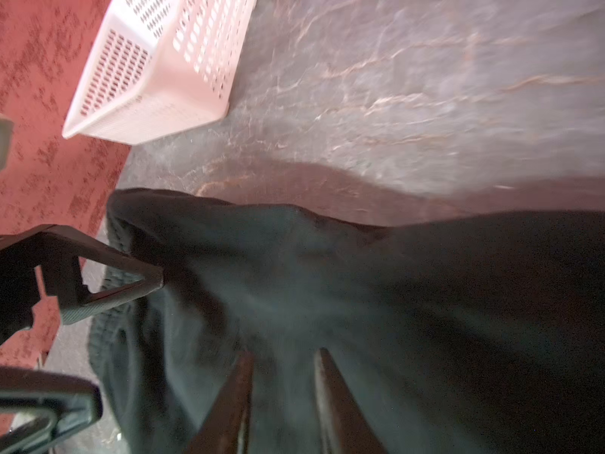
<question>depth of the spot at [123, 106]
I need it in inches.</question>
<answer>Maybe 10.0 in.</answer>
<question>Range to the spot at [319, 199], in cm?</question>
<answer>About 20.5 cm.</answer>
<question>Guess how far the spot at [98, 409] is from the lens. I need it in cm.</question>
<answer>9.1 cm from the camera.</answer>
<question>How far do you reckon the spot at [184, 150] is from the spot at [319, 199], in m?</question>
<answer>About 0.249 m apart.</answer>
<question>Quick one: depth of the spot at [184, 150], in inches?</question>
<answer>Estimated at 13.8 in.</answer>
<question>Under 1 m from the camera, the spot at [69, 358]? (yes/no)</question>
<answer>Yes</answer>
